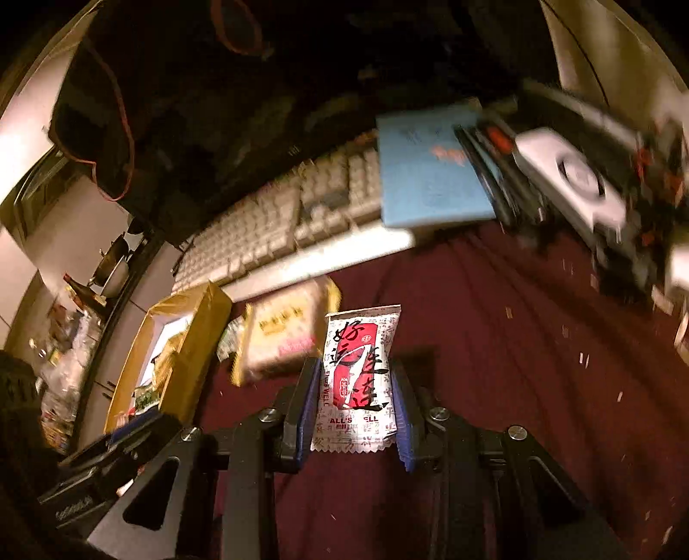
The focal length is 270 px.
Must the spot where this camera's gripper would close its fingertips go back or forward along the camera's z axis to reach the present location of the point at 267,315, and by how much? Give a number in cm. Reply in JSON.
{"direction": "forward", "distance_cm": 8.9}

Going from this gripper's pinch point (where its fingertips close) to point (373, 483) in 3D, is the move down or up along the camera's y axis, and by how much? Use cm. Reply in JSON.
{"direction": "down", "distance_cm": 6.4}

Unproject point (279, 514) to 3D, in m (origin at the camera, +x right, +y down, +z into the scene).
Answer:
(-0.046, 0.141, 0.125)

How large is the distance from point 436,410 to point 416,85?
309 millimetres

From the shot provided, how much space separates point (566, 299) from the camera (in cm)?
11.2

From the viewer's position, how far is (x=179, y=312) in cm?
35.4

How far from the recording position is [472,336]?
0.141m

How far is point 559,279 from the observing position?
11.9cm

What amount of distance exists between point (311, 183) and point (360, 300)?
0.573ft

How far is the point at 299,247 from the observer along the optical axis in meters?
0.276

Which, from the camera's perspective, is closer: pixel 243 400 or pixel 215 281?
pixel 243 400

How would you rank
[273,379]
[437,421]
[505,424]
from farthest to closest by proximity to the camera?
[273,379]
[505,424]
[437,421]

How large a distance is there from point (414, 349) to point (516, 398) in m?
0.068

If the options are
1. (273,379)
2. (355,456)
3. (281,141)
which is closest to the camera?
(355,456)

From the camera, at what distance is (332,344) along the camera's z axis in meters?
0.123

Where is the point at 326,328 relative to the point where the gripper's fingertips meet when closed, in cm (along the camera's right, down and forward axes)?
(-1.9, -1.5, 5.5)

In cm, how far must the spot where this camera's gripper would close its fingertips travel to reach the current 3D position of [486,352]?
7.4

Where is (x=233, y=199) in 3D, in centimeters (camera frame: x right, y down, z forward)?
(-18.8, -15.7, 37.5)

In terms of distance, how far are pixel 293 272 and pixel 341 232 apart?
0.206ft

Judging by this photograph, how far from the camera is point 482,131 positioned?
0.632 feet

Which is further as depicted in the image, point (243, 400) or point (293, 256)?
point (293, 256)

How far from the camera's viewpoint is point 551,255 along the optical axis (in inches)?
5.17

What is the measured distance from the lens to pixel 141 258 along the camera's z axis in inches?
36.90

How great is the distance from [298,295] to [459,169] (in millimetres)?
171

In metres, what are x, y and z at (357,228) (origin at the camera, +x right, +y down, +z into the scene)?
(0.006, -0.065, 0.247)

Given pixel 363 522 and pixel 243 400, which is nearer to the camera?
pixel 363 522

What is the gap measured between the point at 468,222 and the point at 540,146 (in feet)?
0.283
